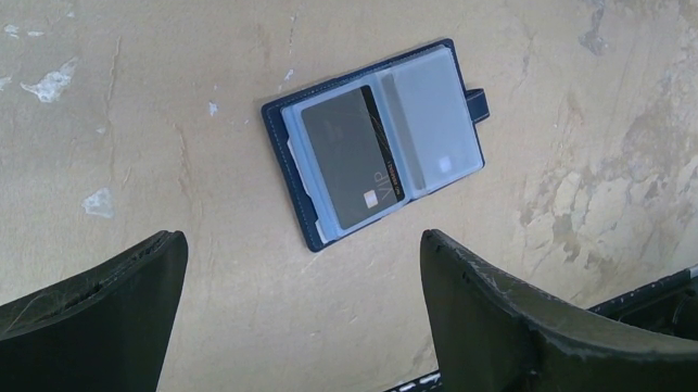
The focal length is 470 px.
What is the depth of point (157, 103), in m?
0.272
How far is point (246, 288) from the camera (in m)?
0.302
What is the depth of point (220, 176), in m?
0.290
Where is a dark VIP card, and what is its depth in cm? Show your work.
Position in the image: (349, 141)
Endpoints: (334, 97), (375, 213)
Span in pixels = √((375 - 334)² + (213 - 97)²) = 123 px
Actual span ≈ 8.4 cm
Depth = focal length · actual span / span in pixels = 470 · 8.4 / 123 = 32.1 cm
